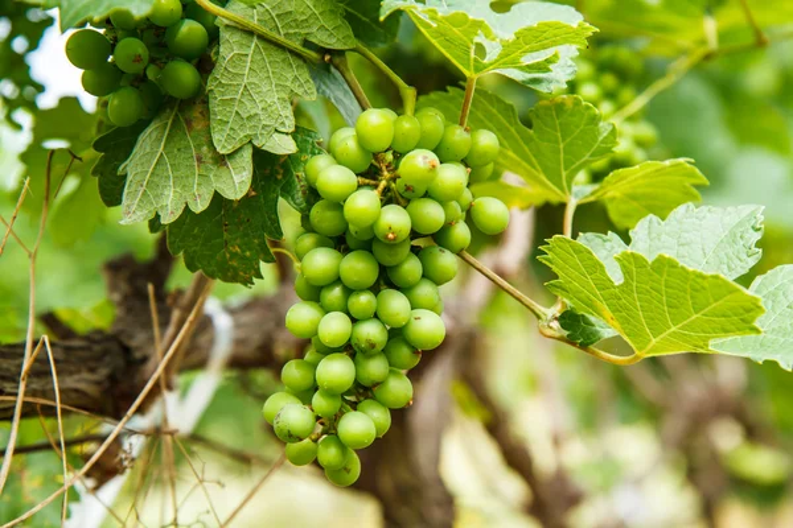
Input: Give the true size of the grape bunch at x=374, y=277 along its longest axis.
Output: About 14.4 cm.
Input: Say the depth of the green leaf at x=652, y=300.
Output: About 41.7 cm.
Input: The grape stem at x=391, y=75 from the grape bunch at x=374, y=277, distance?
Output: About 8.9 cm.
